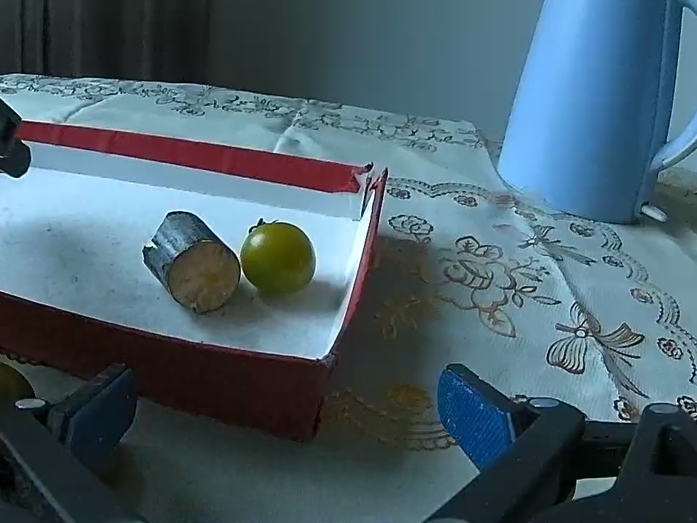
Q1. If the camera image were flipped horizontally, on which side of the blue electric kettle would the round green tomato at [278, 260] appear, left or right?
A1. Right.

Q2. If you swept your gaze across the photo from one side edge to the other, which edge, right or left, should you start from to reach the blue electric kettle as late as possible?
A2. Left.

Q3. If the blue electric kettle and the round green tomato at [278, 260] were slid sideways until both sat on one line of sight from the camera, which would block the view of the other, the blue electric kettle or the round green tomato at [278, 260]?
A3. The round green tomato.

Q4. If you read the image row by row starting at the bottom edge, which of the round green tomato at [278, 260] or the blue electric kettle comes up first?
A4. The round green tomato.

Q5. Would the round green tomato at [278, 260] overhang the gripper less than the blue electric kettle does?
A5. Yes.

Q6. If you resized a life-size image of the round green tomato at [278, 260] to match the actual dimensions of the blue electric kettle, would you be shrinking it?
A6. No.

